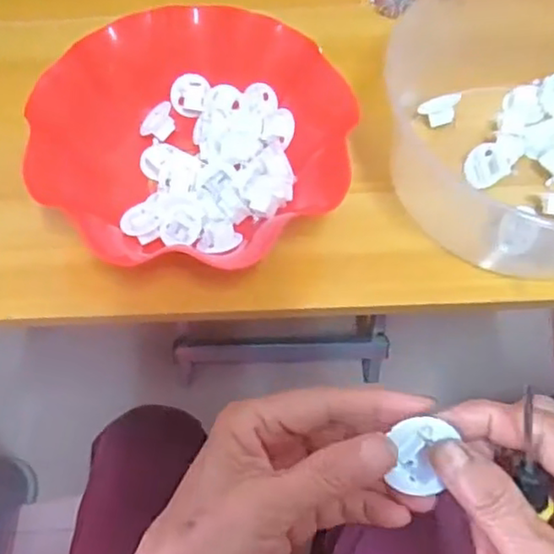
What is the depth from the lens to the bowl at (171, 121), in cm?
49.0
